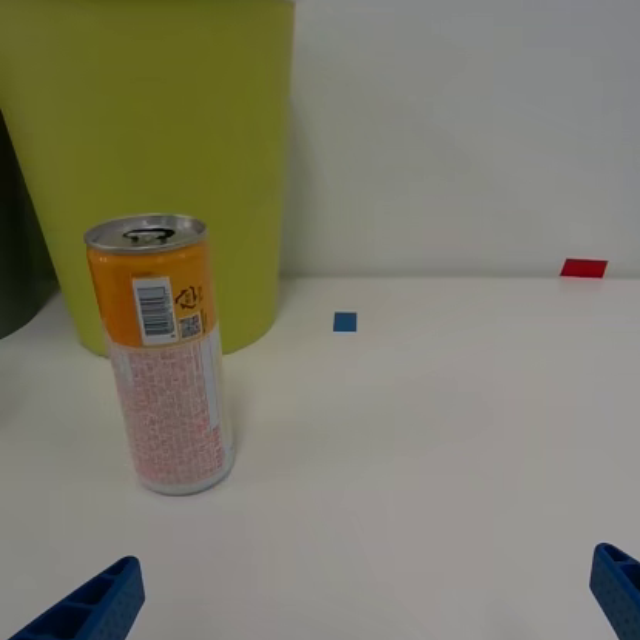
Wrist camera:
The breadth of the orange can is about 0.050 m.
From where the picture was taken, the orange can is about 0.268 m away.
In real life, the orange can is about 0.139 m long.
